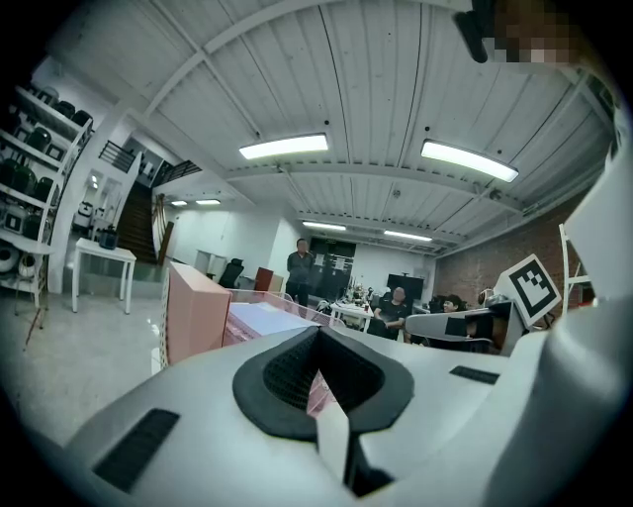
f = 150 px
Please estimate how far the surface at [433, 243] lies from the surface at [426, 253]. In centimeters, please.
53.9 cm.
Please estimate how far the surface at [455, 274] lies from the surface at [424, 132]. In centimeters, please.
390.3 cm.
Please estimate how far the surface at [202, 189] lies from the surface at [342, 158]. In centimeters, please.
437.0 cm.
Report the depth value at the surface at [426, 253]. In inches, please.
173.2 in.
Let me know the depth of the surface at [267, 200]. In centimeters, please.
398.2 cm.
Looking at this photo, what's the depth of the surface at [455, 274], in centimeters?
331.3 cm.
